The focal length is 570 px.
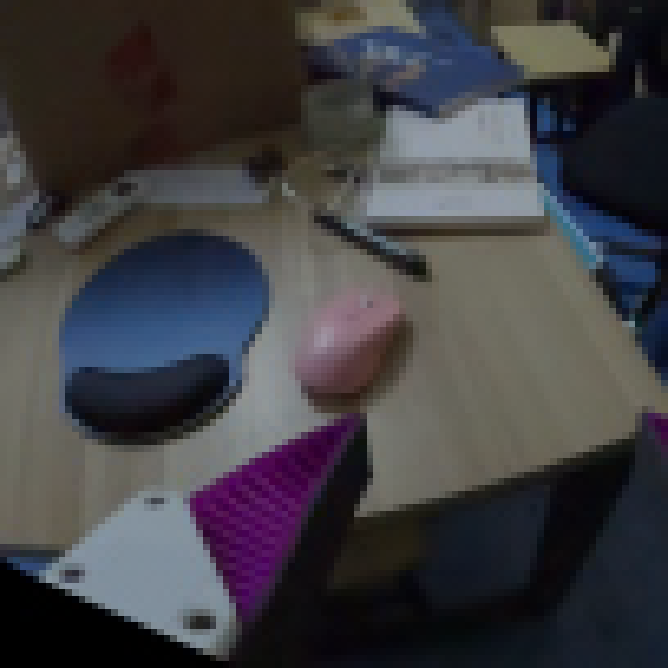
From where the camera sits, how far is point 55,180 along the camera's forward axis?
71.4 centimetres

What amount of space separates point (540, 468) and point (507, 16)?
2.332 m

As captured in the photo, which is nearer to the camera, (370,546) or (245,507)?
(245,507)

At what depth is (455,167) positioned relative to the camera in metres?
0.583

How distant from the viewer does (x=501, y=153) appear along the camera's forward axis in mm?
586

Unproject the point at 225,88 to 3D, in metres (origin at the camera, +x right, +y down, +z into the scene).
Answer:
(-0.152, -0.301, 0.682)

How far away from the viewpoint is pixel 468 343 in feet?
1.481

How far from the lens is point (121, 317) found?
54.0 centimetres

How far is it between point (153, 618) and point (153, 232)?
0.598m

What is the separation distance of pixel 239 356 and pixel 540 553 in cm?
52.1

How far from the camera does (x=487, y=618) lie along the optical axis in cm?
93.2

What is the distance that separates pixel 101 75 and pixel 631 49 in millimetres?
1171

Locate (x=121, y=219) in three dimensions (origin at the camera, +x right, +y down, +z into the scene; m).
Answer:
(-0.268, -0.123, 0.662)

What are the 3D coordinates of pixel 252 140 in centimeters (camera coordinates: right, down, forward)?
(-11.6, -24.6, 72.6)

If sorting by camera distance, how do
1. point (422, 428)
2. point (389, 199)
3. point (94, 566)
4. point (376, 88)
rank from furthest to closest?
point (376, 88), point (389, 199), point (422, 428), point (94, 566)

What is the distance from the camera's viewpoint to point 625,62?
1129 mm

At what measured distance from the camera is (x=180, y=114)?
691 millimetres

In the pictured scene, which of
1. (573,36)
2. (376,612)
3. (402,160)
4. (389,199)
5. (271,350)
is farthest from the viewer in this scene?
(573,36)

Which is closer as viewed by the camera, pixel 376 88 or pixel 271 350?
pixel 271 350

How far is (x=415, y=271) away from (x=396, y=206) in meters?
0.085

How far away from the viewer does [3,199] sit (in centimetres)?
76.9

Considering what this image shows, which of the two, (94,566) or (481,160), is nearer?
(94,566)

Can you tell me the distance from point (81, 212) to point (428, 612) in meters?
0.857
